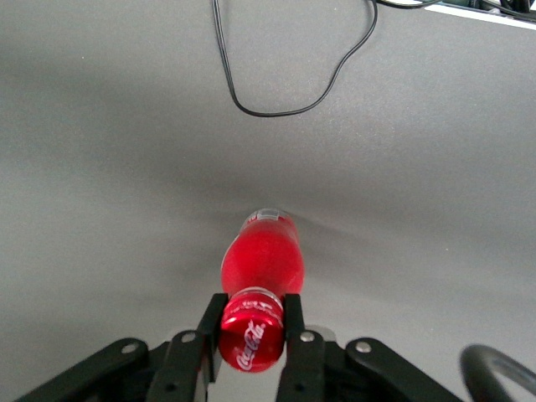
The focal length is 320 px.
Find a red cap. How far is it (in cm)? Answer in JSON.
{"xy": [252, 335], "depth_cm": 11.9}
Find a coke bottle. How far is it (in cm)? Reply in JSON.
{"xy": [263, 261], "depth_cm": 16.9}
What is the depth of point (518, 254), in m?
0.299
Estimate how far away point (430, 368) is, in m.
0.311
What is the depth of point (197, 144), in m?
0.291
